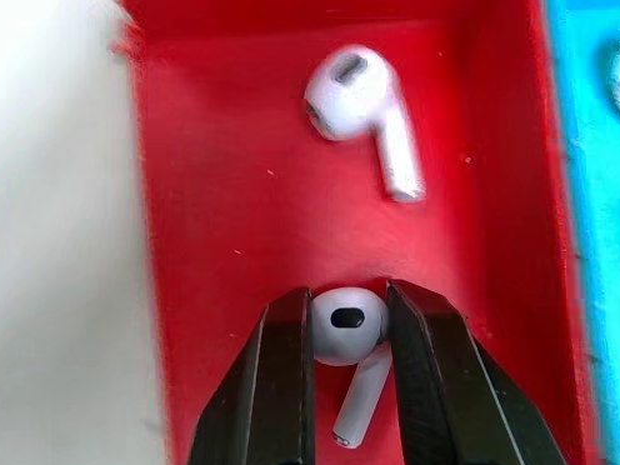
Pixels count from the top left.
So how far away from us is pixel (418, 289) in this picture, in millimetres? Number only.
92
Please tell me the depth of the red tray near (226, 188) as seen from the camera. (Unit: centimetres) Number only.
10.8
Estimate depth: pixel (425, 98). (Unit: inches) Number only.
4.3
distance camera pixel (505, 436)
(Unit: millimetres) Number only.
60
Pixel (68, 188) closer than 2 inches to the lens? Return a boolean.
False
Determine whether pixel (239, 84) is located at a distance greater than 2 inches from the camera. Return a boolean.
True
